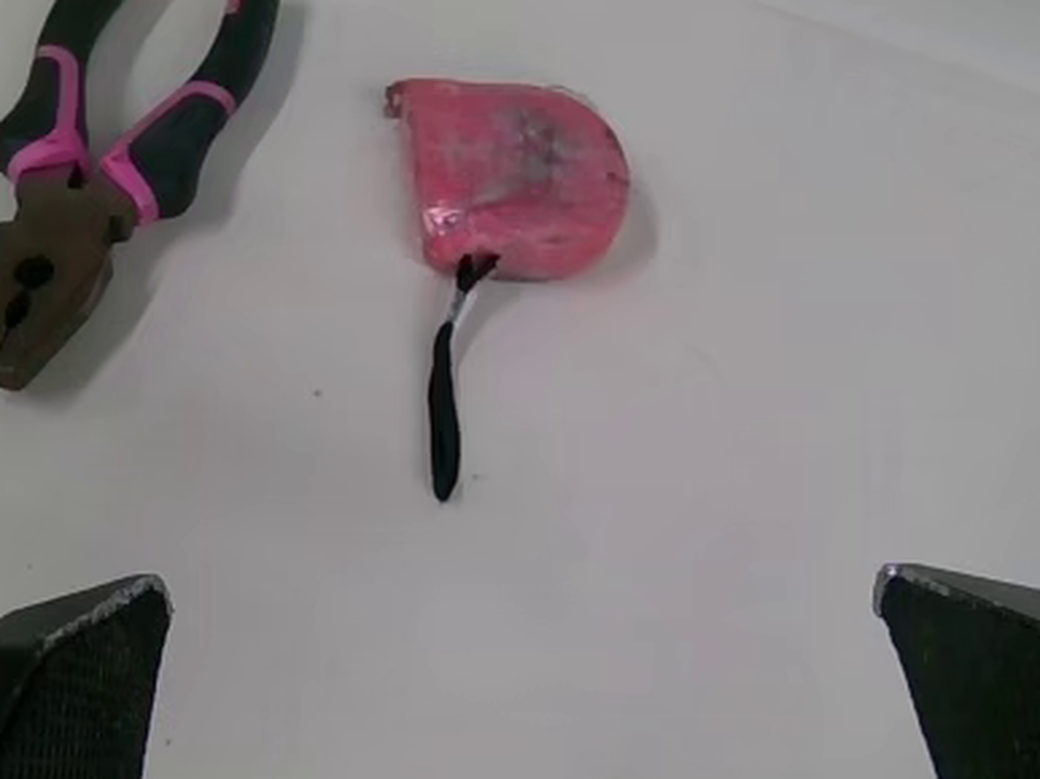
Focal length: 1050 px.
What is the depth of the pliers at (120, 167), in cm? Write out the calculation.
Real size ≈ 4.8 cm
Opposite edges: (11, 113), (189, 202)
Size in pixels = √((189 − 11)² + (202 − 113)²) = 199 px
Distance = focal length × real size / size in pixels = 1050 × 4.8 / 199 = 25.3 cm
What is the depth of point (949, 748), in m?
0.09
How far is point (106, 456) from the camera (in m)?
0.23
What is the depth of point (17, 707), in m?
0.07
